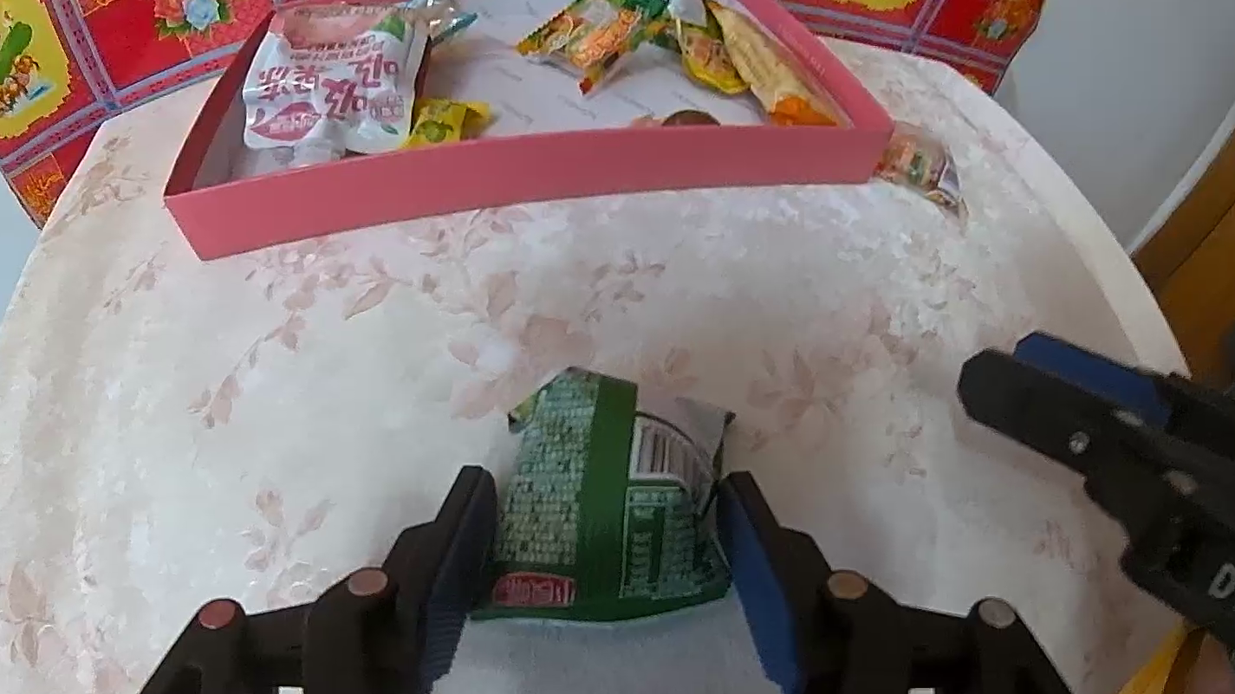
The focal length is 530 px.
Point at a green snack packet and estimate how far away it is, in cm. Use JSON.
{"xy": [607, 498], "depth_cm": 10.0}
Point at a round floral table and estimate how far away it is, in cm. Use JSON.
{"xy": [278, 359], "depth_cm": 13.8}
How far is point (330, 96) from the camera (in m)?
0.16
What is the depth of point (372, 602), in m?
0.07
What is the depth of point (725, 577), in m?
0.10
